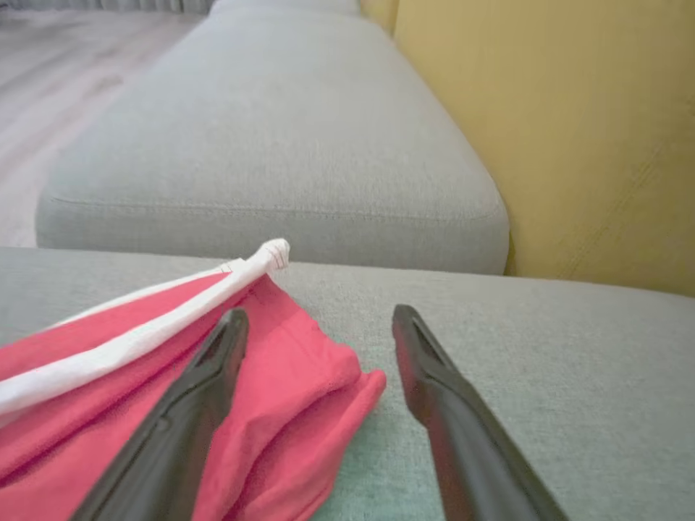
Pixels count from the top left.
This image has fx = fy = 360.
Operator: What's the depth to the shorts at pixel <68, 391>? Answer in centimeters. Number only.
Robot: 13.8
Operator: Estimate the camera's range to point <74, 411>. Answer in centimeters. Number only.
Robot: 13.2
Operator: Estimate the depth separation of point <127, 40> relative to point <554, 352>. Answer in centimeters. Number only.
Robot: 186.3
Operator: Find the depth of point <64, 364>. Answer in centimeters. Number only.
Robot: 13.9
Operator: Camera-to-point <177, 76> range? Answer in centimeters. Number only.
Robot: 55.4
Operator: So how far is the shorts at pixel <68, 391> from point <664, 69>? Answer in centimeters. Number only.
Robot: 46.7
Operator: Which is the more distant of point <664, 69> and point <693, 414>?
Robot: point <664, 69>
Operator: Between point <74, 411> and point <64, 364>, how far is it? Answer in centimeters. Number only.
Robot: 2.1
